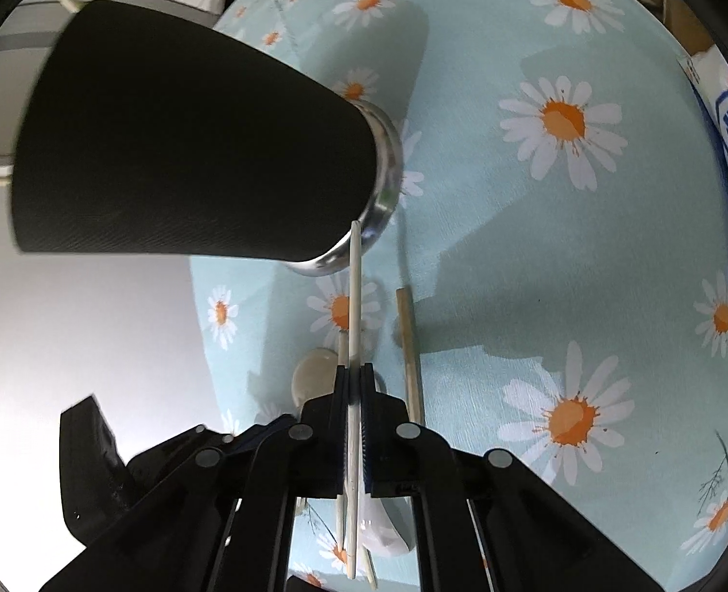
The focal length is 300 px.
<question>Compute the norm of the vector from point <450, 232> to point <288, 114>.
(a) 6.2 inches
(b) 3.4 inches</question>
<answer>(b)</answer>
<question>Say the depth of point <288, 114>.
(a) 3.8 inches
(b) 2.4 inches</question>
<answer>(a)</answer>
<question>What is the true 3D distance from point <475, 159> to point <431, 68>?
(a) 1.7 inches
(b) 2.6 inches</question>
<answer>(b)</answer>
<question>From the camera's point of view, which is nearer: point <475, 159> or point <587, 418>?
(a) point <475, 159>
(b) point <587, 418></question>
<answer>(b)</answer>
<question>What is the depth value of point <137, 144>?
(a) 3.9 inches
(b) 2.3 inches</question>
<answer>(b)</answer>
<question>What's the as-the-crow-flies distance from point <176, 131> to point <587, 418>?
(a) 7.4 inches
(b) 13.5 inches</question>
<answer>(a)</answer>
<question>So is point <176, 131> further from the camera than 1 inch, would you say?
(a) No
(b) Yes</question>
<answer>(b)</answer>
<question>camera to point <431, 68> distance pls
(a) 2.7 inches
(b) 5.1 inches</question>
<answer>(b)</answer>
